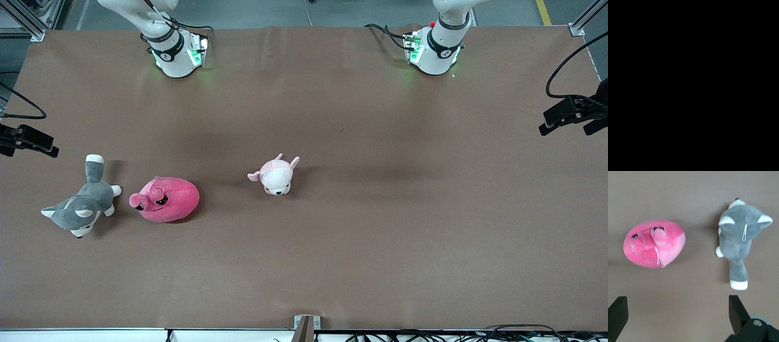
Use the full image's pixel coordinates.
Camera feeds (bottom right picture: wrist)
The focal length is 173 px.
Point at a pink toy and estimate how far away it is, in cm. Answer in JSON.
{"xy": [654, 243], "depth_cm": 44.6}
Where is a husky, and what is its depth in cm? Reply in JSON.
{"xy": [740, 235], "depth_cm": 46.4}
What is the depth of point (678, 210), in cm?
59.8
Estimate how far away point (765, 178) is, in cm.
58.4
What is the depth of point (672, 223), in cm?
52.5
